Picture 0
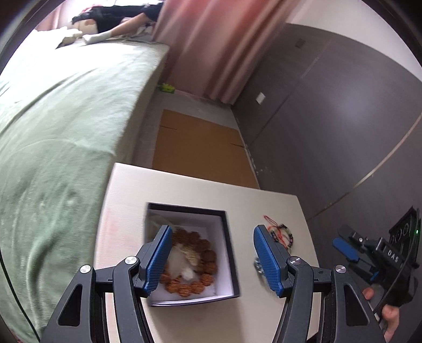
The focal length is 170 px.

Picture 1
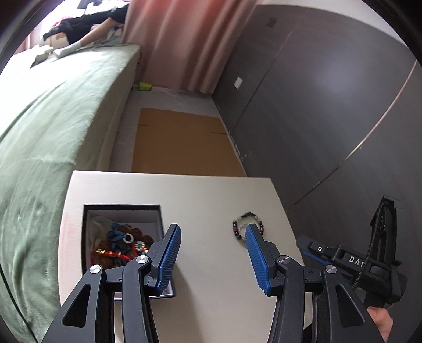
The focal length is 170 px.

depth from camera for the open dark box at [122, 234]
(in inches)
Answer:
6.7 inches
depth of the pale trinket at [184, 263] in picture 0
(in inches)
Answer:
7.4 inches
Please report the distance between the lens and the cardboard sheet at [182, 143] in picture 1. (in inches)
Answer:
40.3 inches
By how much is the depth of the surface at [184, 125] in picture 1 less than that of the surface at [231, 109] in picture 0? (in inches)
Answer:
20.0 inches
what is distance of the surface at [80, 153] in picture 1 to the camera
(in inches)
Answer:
10.9 inches
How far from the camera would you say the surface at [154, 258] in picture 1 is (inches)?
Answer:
2.9 inches
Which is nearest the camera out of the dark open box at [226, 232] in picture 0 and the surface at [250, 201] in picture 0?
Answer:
the dark open box at [226, 232] in picture 0
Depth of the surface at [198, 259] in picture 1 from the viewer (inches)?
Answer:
8.7 inches
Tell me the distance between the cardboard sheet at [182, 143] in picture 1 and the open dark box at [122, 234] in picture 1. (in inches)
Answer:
35.2 inches
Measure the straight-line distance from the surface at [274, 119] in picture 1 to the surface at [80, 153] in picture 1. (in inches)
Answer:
34.3 inches
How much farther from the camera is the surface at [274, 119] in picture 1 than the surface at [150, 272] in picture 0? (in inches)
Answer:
30.0 inches
